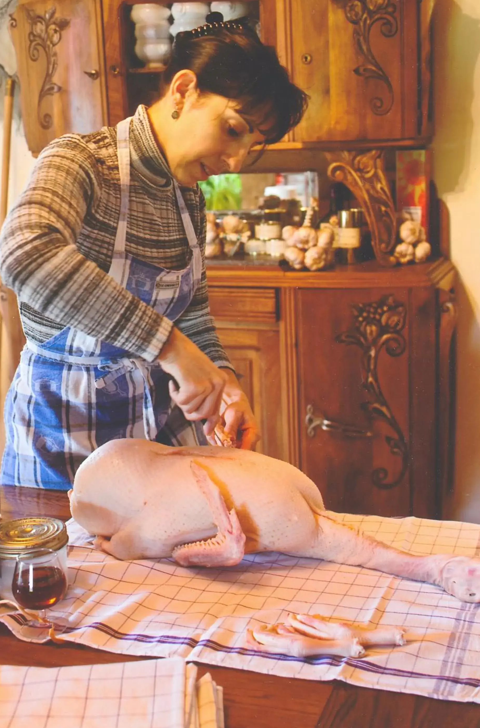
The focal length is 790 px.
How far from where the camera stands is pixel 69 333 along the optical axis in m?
1.39

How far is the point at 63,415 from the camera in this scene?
1.44 metres

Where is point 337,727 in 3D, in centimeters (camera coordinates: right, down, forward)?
(9, 35, 76)

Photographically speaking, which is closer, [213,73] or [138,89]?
[213,73]

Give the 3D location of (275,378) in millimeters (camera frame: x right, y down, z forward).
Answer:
(102, 43, 2282)

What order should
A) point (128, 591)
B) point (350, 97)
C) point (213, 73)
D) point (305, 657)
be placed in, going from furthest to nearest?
1. point (350, 97)
2. point (213, 73)
3. point (128, 591)
4. point (305, 657)

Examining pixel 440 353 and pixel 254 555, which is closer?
pixel 254 555

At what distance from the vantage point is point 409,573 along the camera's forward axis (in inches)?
40.4

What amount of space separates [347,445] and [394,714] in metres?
1.47

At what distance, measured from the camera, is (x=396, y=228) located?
7.36 feet

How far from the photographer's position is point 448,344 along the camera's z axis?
86.7 inches

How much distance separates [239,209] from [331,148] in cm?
48

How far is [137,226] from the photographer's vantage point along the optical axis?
4.39 feet

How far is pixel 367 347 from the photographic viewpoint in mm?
2166

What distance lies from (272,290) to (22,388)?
0.92m

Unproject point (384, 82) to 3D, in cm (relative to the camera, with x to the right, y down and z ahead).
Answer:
(38, -75, 211)

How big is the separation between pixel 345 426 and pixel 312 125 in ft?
2.74

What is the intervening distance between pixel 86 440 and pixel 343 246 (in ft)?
3.76

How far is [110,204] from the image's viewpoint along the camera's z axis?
4.22 ft

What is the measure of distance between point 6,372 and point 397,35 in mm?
1684

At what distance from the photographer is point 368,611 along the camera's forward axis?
0.96m

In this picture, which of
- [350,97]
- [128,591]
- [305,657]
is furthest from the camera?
[350,97]

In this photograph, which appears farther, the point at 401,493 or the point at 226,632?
the point at 401,493
